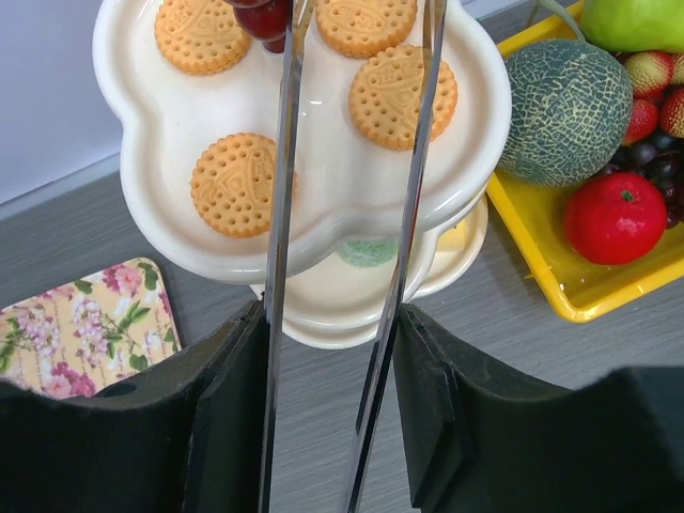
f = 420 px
Input: Which image direction, left or right, takes a centred tool toward the flowered tray at pixel (x=75, y=339)?
A: left
B: right
Output: A
Input: Suppose a toy car drives from the flowered tray at pixel (x=75, y=339) straight to the photo's left side. Does it have to cross the middle of the photo?
A: yes
B: no
Output: B
Input: Would the yellow tray at pixel (x=583, y=291) be on the right or left hand side of a person looking over the camera's shoulder?
A: left
B: right
Output: B
